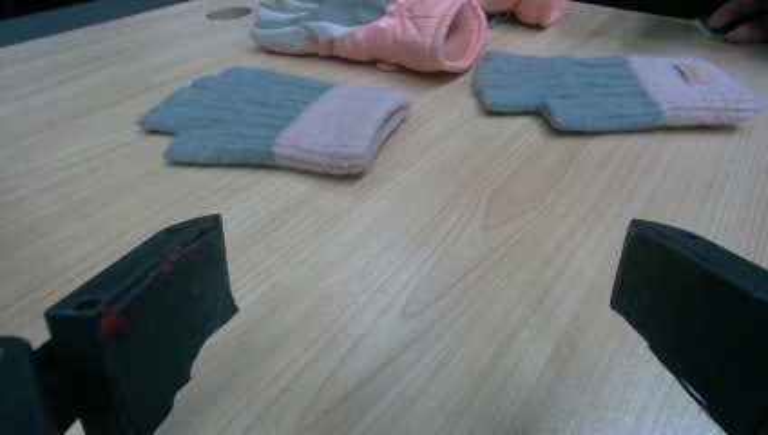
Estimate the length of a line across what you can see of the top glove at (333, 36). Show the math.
True span ≈ 19.0 cm
Opposite edges: (252, 36), (484, 36)
Span in pixels = 484 - 252 = 232 px
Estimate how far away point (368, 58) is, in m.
0.302
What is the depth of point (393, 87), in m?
0.284
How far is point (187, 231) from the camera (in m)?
0.079
